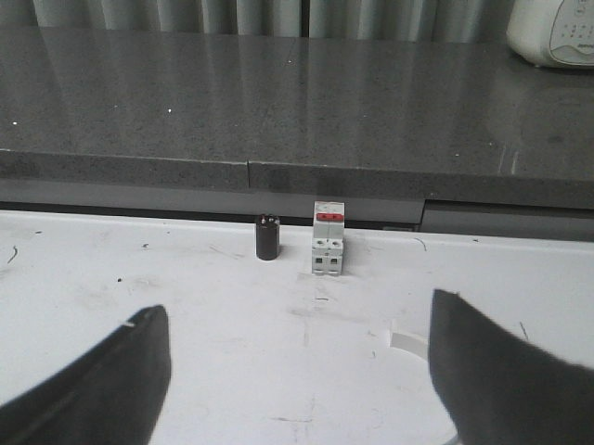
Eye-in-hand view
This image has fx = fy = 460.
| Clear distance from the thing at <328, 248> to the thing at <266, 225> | 41mm |
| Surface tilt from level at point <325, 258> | 89 deg |
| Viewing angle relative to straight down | 54 deg |
